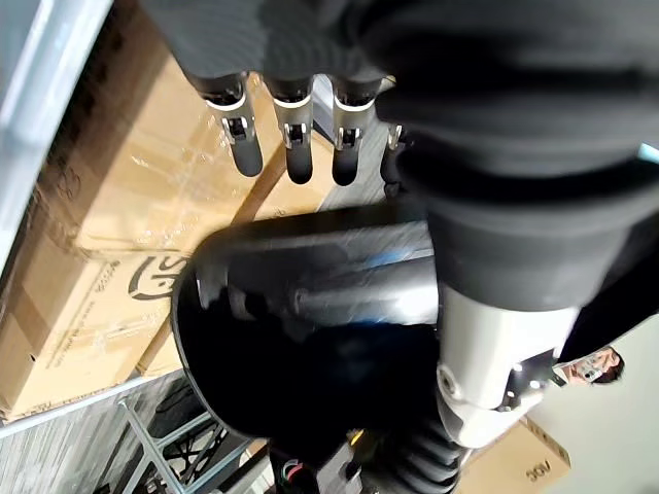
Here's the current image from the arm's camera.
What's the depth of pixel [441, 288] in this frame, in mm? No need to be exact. It's about 93mm away.
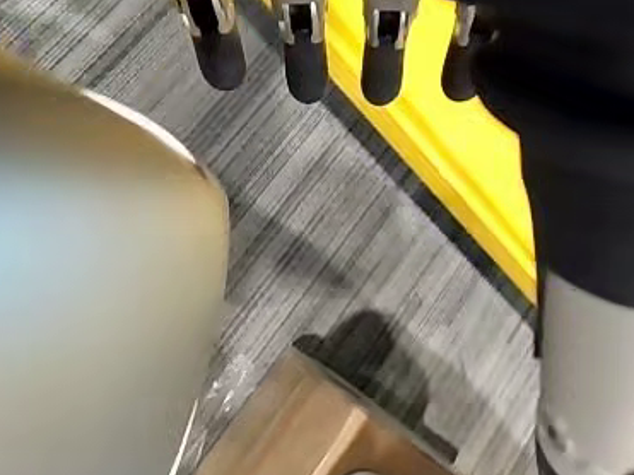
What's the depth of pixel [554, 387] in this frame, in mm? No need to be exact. It's about 94mm away.
